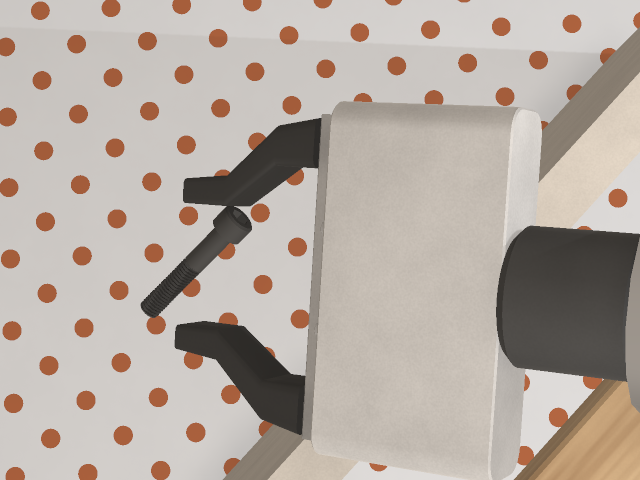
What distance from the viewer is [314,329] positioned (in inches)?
16.87

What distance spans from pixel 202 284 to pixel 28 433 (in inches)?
8.98

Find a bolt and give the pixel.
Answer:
(223, 234)

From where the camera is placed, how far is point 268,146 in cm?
43.7

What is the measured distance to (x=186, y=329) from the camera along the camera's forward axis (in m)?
0.455

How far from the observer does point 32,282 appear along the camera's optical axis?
4.244ft

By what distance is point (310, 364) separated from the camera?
1.423 feet

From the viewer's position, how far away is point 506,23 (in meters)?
1.314

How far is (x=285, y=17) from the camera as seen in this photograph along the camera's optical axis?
131.5 cm

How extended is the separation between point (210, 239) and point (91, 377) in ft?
2.824

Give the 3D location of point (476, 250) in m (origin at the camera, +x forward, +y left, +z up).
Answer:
(0.400, -0.049, -0.003)

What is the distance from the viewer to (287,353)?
1.287 metres

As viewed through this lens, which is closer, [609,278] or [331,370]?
[609,278]

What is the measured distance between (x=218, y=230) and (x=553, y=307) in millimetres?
130

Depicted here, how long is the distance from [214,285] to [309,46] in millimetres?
263

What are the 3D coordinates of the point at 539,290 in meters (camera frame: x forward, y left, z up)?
(0.384, -0.066, -0.015)

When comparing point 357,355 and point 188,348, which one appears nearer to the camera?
point 357,355

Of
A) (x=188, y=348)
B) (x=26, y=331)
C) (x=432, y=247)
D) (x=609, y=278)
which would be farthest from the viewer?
(x=26, y=331)
